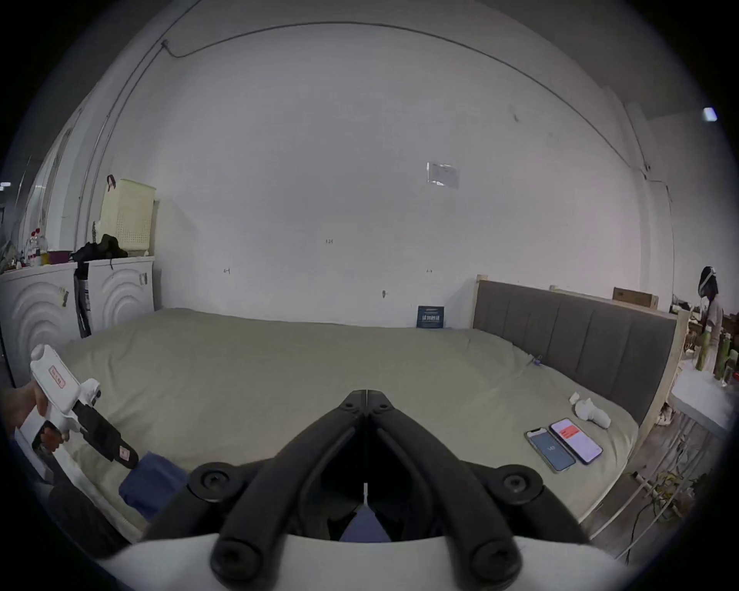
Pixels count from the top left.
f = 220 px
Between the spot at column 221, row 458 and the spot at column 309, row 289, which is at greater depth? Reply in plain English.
Of the spot at column 221, row 458 and the spot at column 309, row 289, the one sitting further away is the spot at column 309, row 289.
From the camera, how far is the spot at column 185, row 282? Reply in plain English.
Measured from the camera, the spot at column 185, row 282 is 1.147 m away.
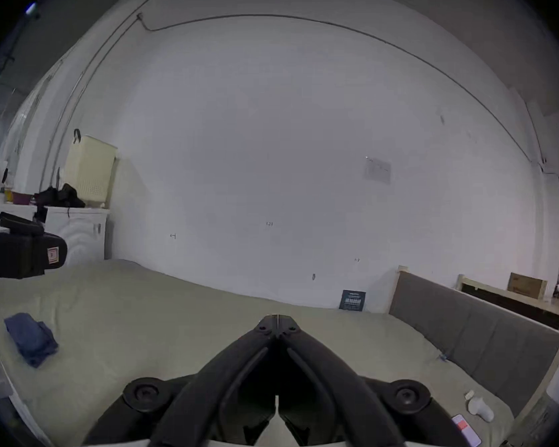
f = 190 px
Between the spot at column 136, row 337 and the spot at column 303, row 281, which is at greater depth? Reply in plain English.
Of the spot at column 136, row 337 and the spot at column 303, row 281, the one sitting further away is the spot at column 303, row 281.
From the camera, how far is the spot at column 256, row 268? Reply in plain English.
Measured from the camera, the spot at column 256, row 268 is 1.176 m away.
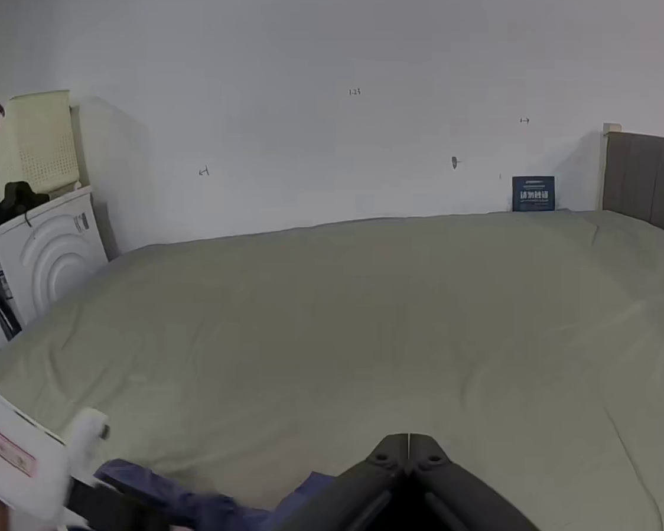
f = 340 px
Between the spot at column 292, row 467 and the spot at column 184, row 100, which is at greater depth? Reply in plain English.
Of the spot at column 292, row 467 and the spot at column 184, row 100, the one sitting further away is the spot at column 184, row 100.
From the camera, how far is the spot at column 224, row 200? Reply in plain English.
Measured from the camera, the spot at column 224, row 200 is 1.355 m away.
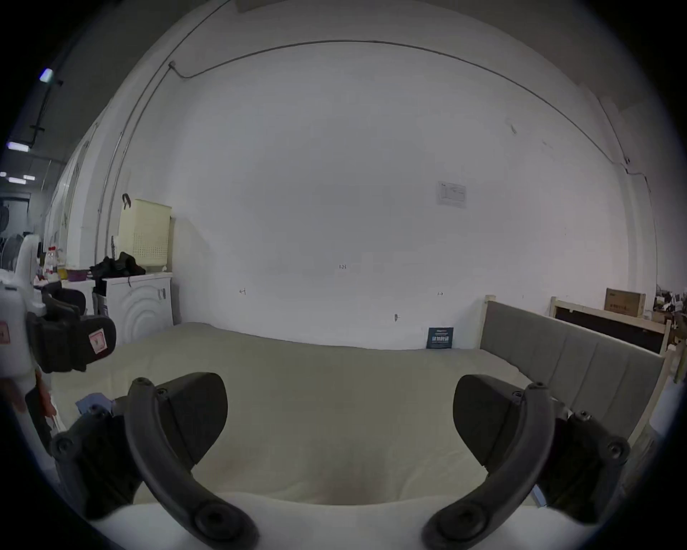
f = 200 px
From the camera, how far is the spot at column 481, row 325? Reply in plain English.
Measured from the camera, the spot at column 481, row 325 is 1.104 m away.
